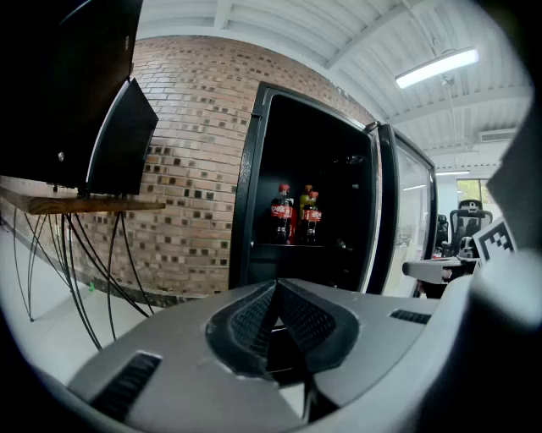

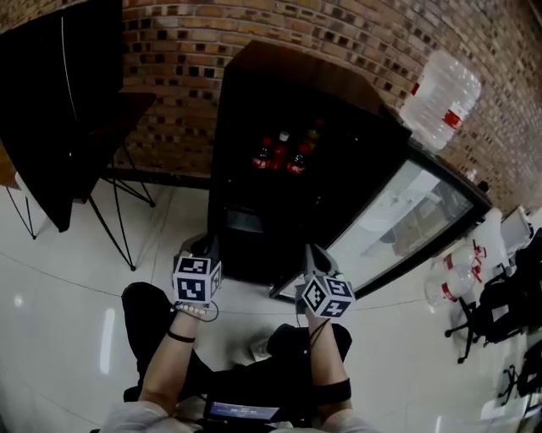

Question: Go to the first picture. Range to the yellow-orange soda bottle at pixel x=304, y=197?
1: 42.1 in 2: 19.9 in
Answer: 2: 19.9 in

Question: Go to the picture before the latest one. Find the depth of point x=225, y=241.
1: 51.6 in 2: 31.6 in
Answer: 2: 31.6 in

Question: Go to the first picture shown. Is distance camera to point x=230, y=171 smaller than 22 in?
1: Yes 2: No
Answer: 2: No

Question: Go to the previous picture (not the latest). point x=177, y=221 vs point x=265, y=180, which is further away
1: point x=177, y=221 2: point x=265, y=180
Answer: 1: point x=177, y=221

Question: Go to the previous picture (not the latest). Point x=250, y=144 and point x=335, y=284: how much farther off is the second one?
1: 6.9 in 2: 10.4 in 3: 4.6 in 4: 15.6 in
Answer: 1: 6.9 in

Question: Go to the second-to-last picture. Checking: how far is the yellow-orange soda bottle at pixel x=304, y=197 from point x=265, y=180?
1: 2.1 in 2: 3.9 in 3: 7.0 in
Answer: 3: 7.0 in

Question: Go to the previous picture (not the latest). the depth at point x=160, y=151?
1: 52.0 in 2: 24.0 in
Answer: 2: 24.0 in

